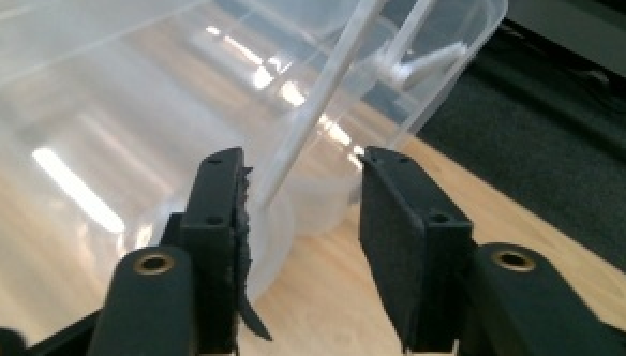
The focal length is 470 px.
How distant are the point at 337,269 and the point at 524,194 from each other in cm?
118.8

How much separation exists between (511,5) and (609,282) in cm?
129.8

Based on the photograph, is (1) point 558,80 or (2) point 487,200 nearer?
(2) point 487,200

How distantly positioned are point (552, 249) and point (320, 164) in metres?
0.173

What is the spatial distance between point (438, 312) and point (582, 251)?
325mm

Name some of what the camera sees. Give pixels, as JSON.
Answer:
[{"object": "box", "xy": [133, 35]}]

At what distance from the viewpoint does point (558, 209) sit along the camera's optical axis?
1334 mm

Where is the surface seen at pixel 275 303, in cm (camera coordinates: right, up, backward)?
(-2.2, -7.1, -26.9)

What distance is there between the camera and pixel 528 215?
36.4 cm

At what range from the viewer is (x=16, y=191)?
26.8 cm

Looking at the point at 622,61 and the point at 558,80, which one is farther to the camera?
the point at 558,80

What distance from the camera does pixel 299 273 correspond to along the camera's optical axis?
28.4 cm

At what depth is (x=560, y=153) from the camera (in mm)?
1491

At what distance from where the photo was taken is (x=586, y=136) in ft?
5.162

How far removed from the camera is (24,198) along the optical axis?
0.267 meters

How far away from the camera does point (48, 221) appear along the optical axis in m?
0.261

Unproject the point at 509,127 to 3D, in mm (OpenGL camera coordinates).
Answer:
(608, 160, -1517)

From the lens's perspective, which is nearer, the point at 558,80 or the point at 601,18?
the point at 601,18
